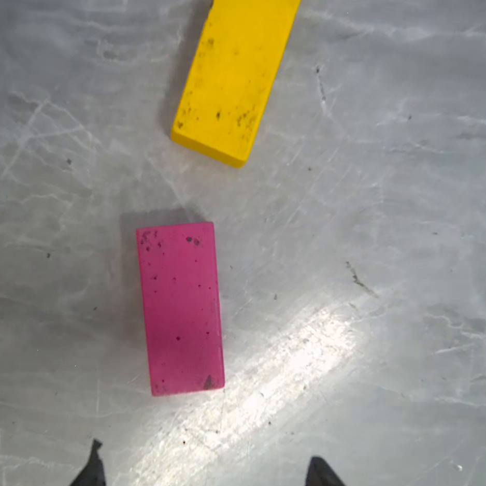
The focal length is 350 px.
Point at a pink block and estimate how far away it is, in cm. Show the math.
Pixel: (176, 252)
Edge pixels: (174, 226), (189, 391)
Apparent size = sqrt((189 - 174)**2 + (391 - 226)**2) = 166 px
Actual size ~ 6.0 cm
Distance from the camera = focal length * actual size / apparent size = 350 * 6.0 / 166 = 12.7 cm
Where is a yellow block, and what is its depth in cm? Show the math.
Pixel: (256, 2)
Edge pixels: (198, 47), (276, 72)
Apparent size = sqrt((276 - 198)**2 + (72 - 47)**2) = 82 px
Actual size ~ 2.9 cm
Distance from the camera = focal length * actual size / apparent size = 350 * 2.9 / 82 = 12.4 cm
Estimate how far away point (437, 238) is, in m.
0.154
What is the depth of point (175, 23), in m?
0.134
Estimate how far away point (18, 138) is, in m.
0.132
